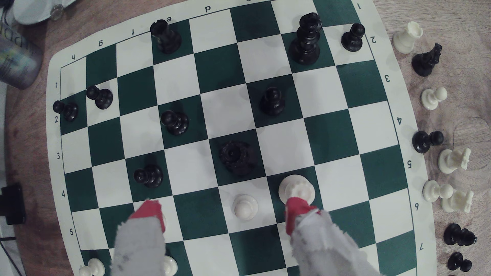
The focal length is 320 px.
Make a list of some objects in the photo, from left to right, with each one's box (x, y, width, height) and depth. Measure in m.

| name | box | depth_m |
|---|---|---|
| green white chessboard | [46, 0, 390, 276] | 0.246 |
| black chess pawn | [53, 100, 25, 22] | 0.244 |
| black chess pawn | [86, 86, 27, 24] | 0.242 |
| black chess pawn | [133, 165, 30, 23] | 0.232 |
| black chess pawn | [150, 19, 32, 35] | 0.238 |
| black chess pawn | [161, 110, 28, 25] | 0.234 |
| white chess pawn | [233, 194, 25, 27] | 0.209 |
| white chess pawn | [278, 175, 37, 30] | 0.223 |
| black chess pawn | [288, 13, 34, 52] | 0.234 |
| black chess pawn | [341, 23, 24, 29] | 0.237 |
| white chess pawn | [392, 21, 31, 33] | 0.234 |
| black chess pawn | [411, 43, 31, 34] | 0.231 |
| black chess pawn | [412, 131, 32, 22] | 0.227 |
| white chess pawn | [421, 87, 27, 23] | 0.232 |
| white chess pawn | [423, 180, 30, 22] | 0.222 |
| white chess pawn | [438, 148, 33, 26] | 0.219 |
| white chess pawn | [441, 189, 33, 24] | 0.202 |

